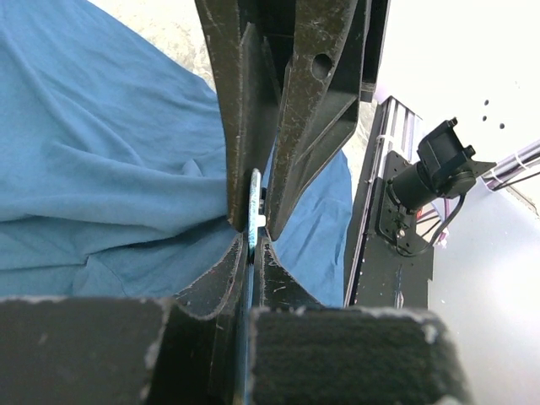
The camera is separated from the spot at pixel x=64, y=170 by 12.0in.
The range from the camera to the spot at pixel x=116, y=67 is 15.6in.
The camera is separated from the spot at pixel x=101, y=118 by 13.9in.
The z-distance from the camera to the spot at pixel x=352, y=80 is 5.2in.
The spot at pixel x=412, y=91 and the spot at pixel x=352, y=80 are 26.1in apart.
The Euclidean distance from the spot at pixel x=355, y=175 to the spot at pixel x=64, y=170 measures 15.5in.
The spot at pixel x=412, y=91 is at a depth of 27.7in.
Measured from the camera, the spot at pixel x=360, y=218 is 19.0in away.
